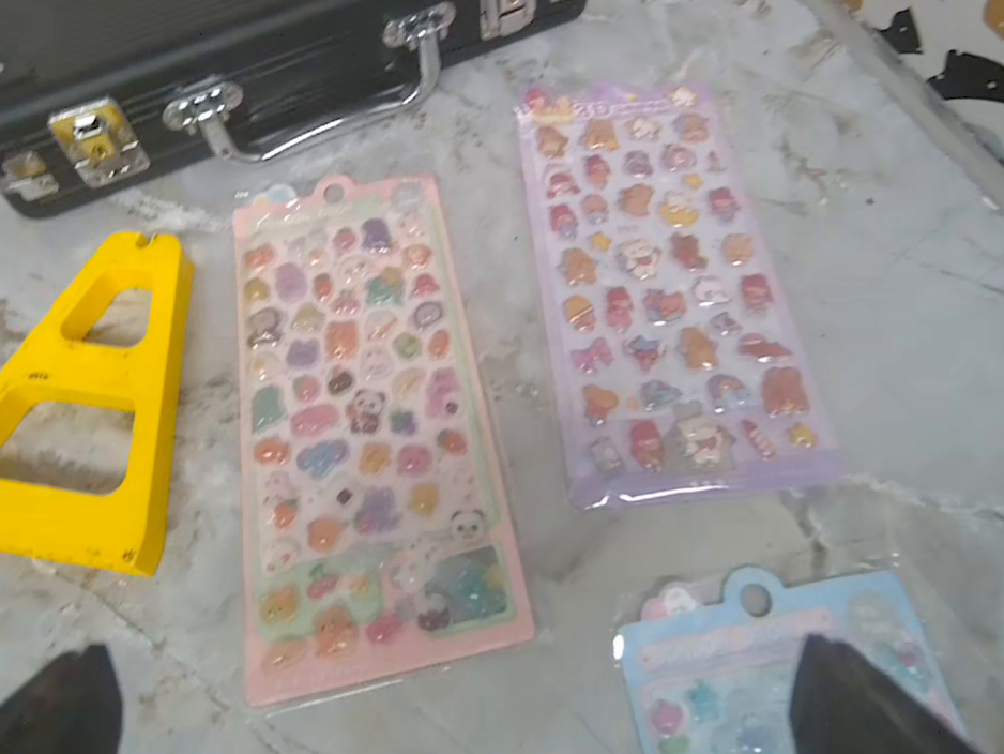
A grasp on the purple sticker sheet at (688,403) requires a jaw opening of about 9.5 cm.
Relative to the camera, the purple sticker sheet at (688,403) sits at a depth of 27.0 cm.
